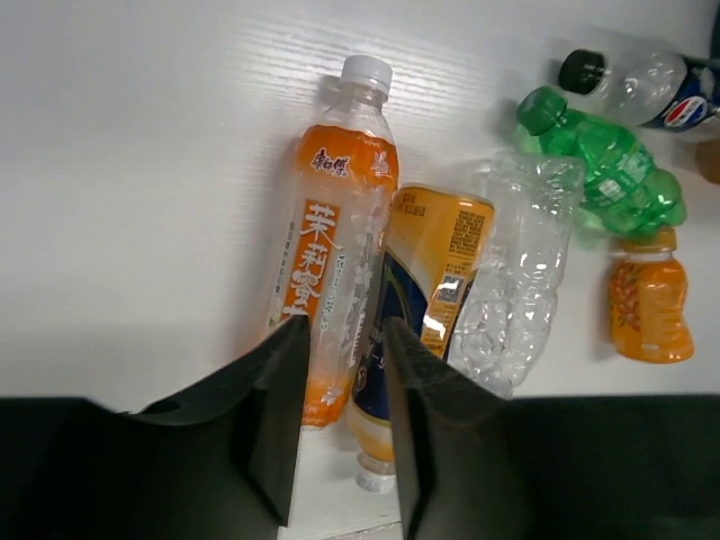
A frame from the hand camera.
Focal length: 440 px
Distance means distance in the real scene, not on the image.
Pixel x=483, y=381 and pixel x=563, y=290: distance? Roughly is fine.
11 centimeters
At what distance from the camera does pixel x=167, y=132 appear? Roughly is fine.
25 centimeters
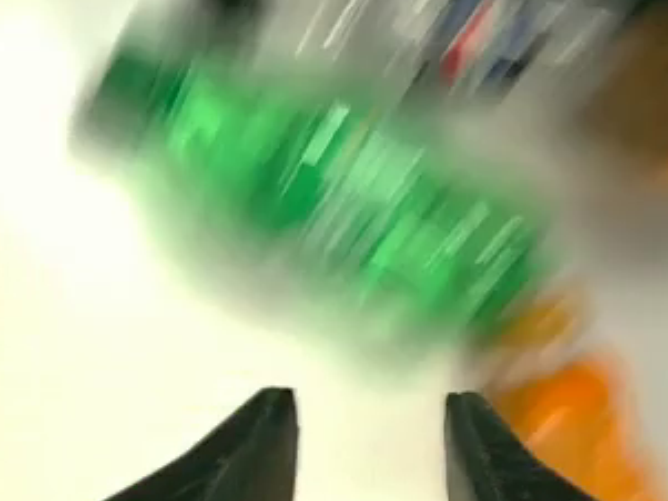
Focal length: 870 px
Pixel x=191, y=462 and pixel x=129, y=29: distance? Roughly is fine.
24 centimeters
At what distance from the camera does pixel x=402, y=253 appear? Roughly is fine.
29 centimeters
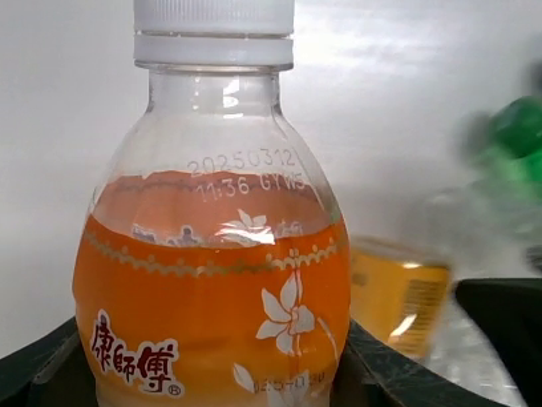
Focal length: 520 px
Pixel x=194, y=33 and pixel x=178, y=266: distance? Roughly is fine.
4 centimeters
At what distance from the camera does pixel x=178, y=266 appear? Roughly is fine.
9 centimeters
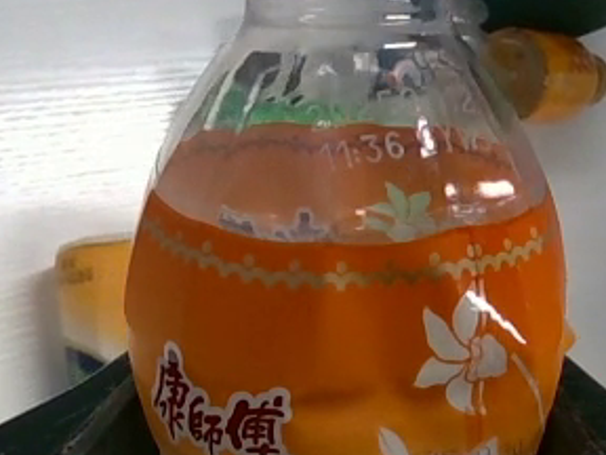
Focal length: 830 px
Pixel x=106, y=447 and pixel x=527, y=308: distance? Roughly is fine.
5 centimeters
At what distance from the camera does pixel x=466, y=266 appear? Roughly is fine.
9 centimeters
